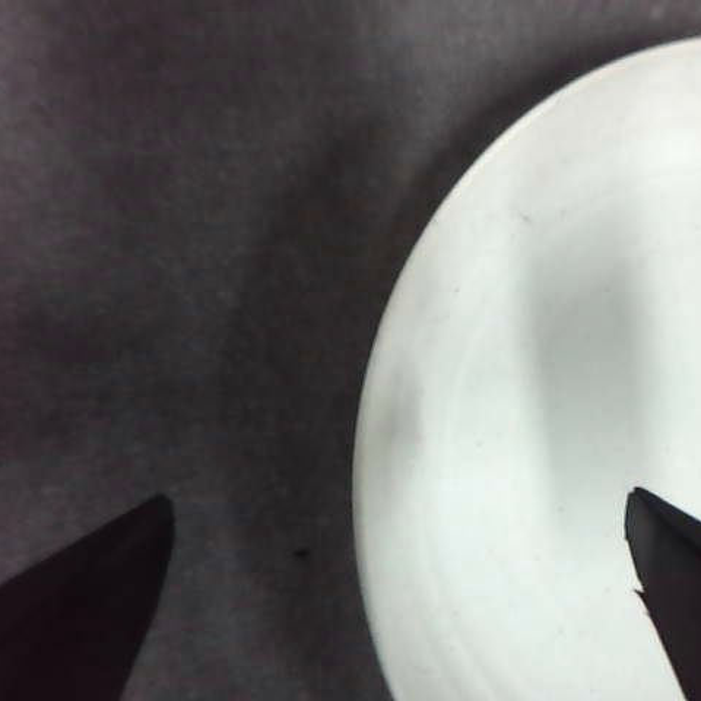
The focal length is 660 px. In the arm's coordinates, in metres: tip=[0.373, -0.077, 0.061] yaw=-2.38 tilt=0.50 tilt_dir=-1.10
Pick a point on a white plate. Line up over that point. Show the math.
White plate: pixel (622, 307)
Spot straight below the gripper: (393, 500)
Error right in the picture ≈ 0.062 m
Error up in the picture ≈ 0.046 m
Picture right, in the arm's axes = (cos(yaw), sin(yaw)) = (cos(-2.38), sin(-2.38)) = (-0.724, -0.690)
Picture up, in the arm's axes = (-sin(yaw), cos(yaw)) = (0.690, -0.724)
Move = error right * picture right + error up * picture up = 0.062 * (-0.724, -0.690) + 0.046 * (0.690, -0.724) = (-0.013, -0.076) m
New position = tip + move = (0.373, -0.077) + (-0.013, -0.076) = (0.360, -0.153) m
Length of the move = sqrt((-0.013)^2 + (-0.076)^2) = 0.077 m
Lined up before the move (within 0.02 m)? 0.077 >= 0.02, so no
